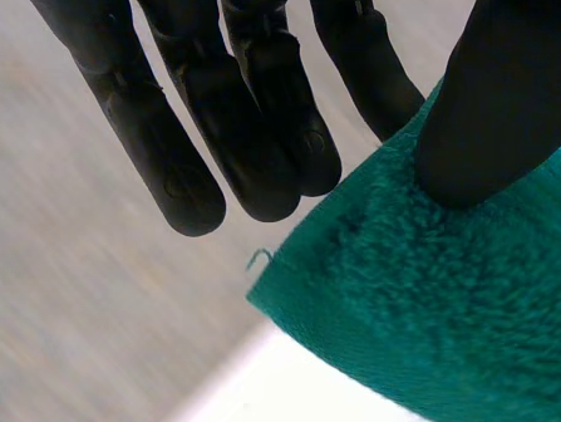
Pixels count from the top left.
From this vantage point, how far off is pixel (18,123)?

55.7 centimetres

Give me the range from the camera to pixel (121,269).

59.0 centimetres

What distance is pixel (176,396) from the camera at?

61.3 centimetres

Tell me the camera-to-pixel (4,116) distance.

55.3 centimetres

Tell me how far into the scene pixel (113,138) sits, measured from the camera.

58.2 centimetres

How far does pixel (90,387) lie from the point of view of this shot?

58.8 centimetres

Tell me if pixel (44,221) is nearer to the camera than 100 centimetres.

Yes

